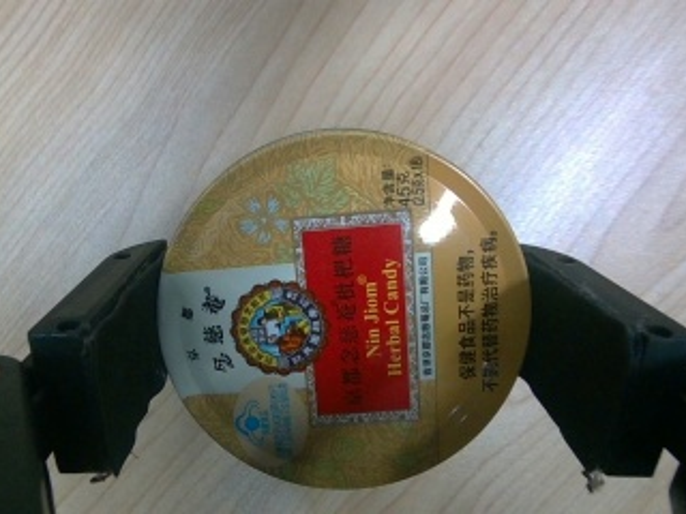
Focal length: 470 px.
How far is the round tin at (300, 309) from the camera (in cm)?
8.4
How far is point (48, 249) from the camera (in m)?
0.146
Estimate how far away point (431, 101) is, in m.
0.135
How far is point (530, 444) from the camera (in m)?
0.140
